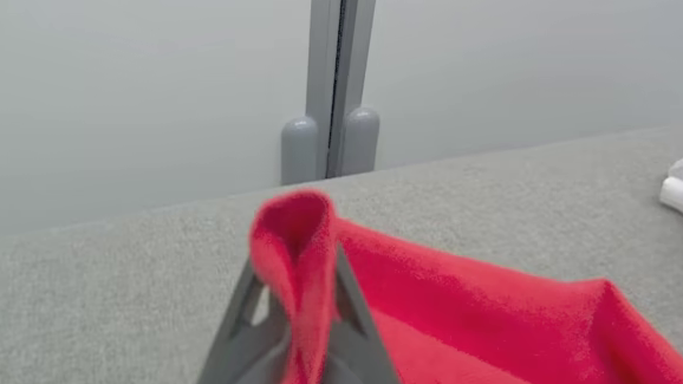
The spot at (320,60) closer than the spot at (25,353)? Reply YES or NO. NO
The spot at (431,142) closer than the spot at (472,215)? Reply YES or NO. NO
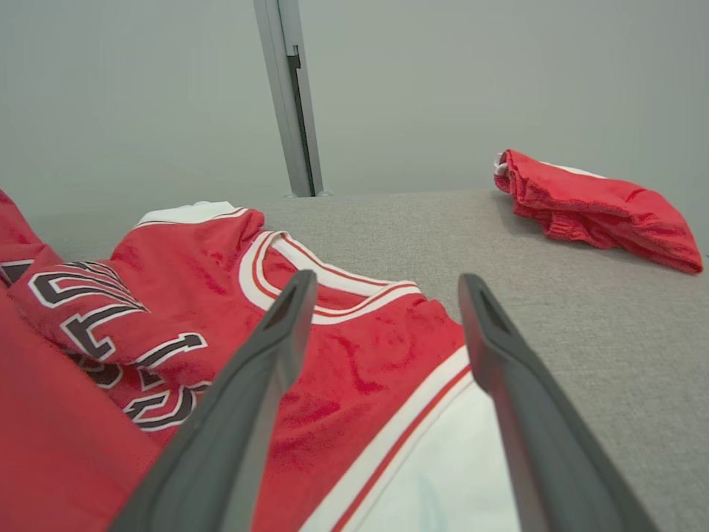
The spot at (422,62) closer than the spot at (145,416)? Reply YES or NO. NO
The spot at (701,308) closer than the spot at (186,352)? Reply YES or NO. NO
